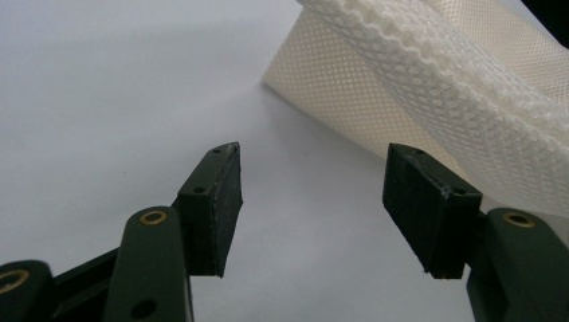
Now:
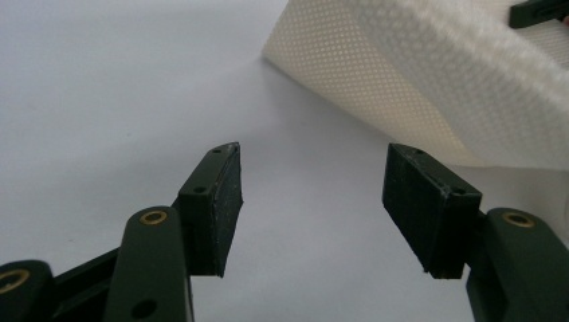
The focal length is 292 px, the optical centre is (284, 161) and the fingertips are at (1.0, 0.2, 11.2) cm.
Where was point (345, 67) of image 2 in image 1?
[349, 96]
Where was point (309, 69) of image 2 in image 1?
[311, 96]
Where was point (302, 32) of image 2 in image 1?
[305, 60]
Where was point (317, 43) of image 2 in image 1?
[320, 71]
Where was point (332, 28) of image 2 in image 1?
[335, 57]
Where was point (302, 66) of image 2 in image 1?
[304, 93]
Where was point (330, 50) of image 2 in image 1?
[333, 78]
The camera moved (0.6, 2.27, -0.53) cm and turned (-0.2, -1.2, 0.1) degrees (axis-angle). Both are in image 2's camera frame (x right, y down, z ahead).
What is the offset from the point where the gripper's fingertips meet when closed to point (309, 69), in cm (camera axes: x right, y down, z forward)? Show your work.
Same point in image 1: (311, 96)
Lens distortion: small
With the camera's turn undone = (311, 96) rotated by (0.2, 1.2, -0.1) degrees = (317, 95)
Disparity in y = 95 - 69 = 26 px
Pixels from centre = 95 - 161 = -66 px
Depth = (focal length * move down - pixels from centre * move ahead) / disparity = (292 * 2.27 - (-66) * (-0.53)) / 26 = (662.84 - 34.98) / 26 = 627.86 / 26 = 24.1 cm
Right of the camera = (x - centre x) * depth / focal length = (309 - 284) * 24.1 / 292 = 2.1 cm
Down from the camera = (y - centre y) * depth / focal length = (69 - 161) * 24.1 / 292 = -7.6 cm
From the fingertips = (right, down, depth) - fingertips = (2.1, -7.6, 24.1) - (1.0, 0.2, 11.2) = (1.1, -7.8, 12.9) cm
Between the fingers? no
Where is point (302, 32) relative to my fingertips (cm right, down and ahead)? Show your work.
Same point in image 1: (305, 60)
Lens distortion: small
With the camera's turn undone = (305, 60) rotated by (0.2, 1.2, -0.1) degrees = (311, 59)
Disparity in y = 59 - 32 = 27 px
Pixels from centre = 59 - 161 = -102 px
Depth = (focal length * move down - pixels from centre * move ahead) / disparity = (292 * 2.27 - (-102) * (-0.53)) / 27 = (662.84 - 54.06) / 27 = 608.78 / 27 = 22.5 cm
Right of the camera = (x - centre x) * depth / focal length = (302 - 284) * 22.5 / 292 = 1.4 cm
Down from the camera = (y - centre y) * depth / focal length = (32 - 161) * 22.5 / 292 = -9.9 cm
From the fingertips = (right, down, depth) - fingertips = (1.4, -9.9, 22.5) - (1.0, 0.2, 11.2) = (0.4, -10.1, 11.3) cm
Between the fingers? no
